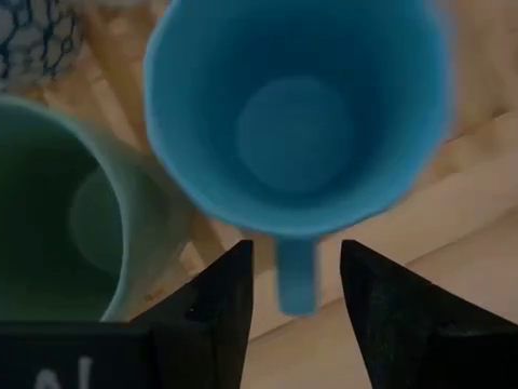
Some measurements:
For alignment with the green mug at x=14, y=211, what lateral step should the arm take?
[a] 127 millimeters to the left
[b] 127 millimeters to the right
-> [a]
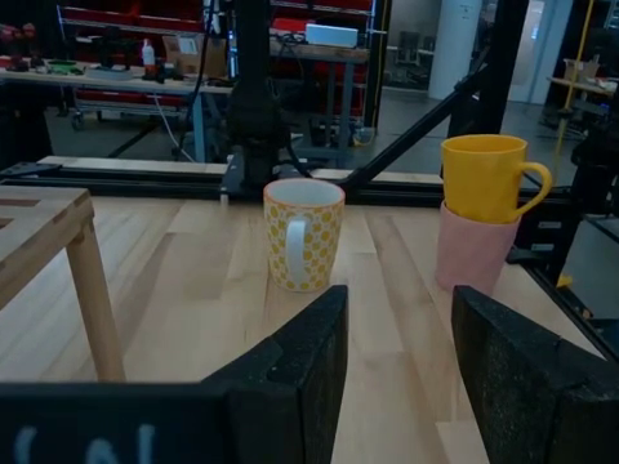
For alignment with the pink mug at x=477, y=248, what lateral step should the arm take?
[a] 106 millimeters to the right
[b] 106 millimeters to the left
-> [a]
